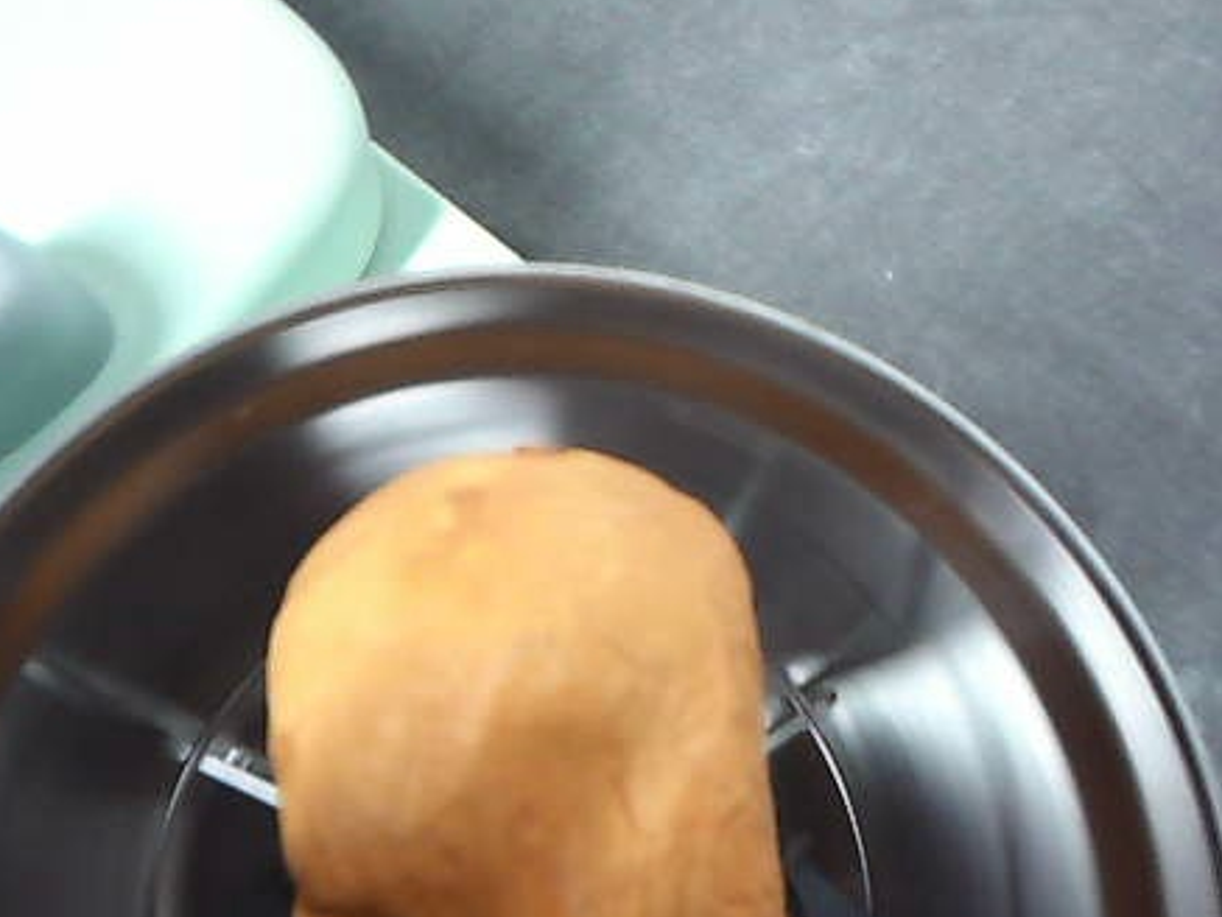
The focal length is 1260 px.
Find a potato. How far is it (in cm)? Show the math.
Pixel: (527, 828)
Opposite edges: (294, 886), (779, 853)
Size in pixels = √((779 − 294)² + (886 − 853)²) = 486 px
Physical size ≈ 3.7 cm
Depth = focal length × physical size ÷ size in pixels = 1260 × 3.7 ÷ 486 = 9.6 cm
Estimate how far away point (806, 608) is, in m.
0.170
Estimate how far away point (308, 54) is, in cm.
20.5
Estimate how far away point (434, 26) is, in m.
0.301
